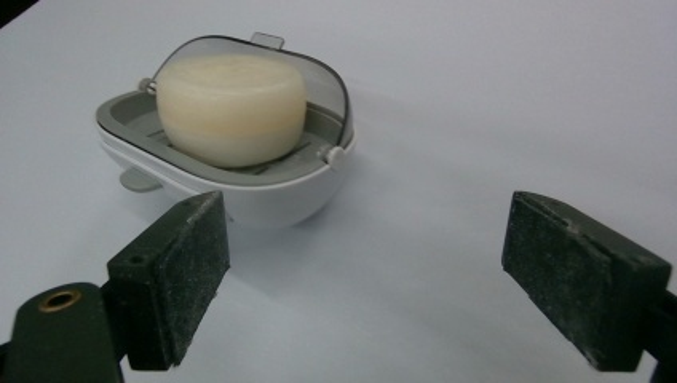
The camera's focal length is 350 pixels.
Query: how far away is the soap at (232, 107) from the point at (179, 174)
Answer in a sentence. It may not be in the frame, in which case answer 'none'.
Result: The direct distance between the point at (179, 174) and the soap at (232, 107) works out to 36 millimeters.
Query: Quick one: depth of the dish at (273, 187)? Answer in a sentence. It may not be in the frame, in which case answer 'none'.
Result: The distance from the camera to the dish at (273, 187) comes out to 133 millimeters.
